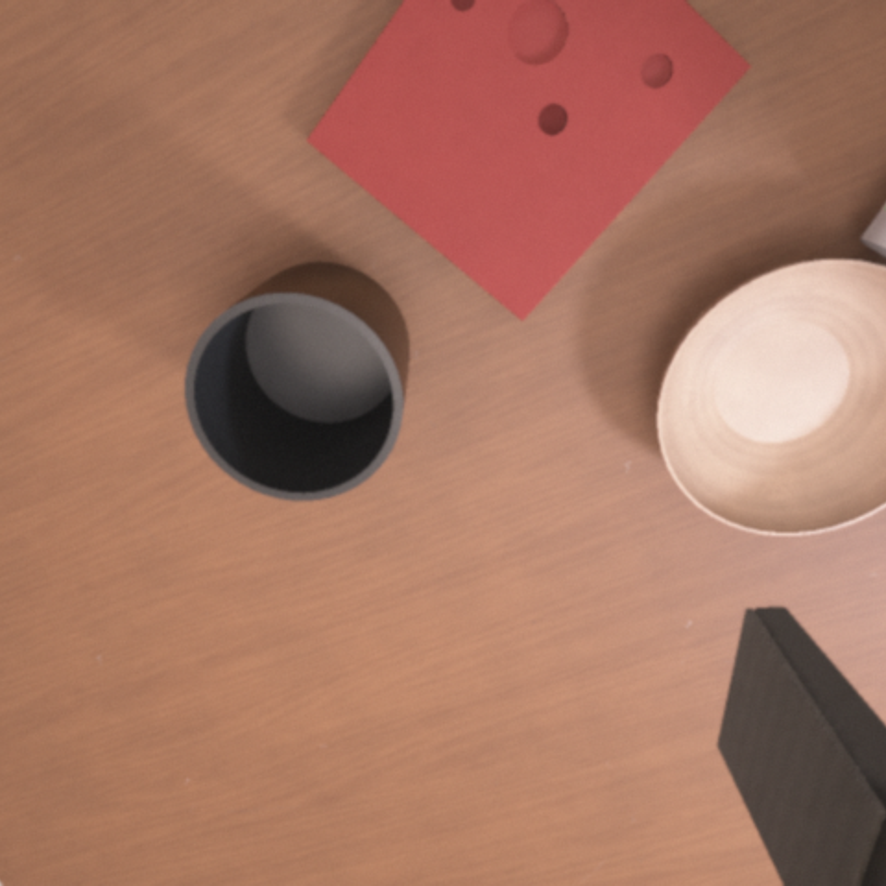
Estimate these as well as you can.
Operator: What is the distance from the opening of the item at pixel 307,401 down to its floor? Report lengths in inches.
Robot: ~3.4 inches
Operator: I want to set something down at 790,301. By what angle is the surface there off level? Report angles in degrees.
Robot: ~28 deg
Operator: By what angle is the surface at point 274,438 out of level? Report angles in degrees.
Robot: ~88 deg
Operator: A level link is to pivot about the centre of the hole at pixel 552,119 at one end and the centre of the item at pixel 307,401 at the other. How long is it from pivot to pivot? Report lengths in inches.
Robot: ~6.6 inches
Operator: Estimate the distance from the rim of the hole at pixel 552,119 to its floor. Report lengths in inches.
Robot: ~0.4 inches
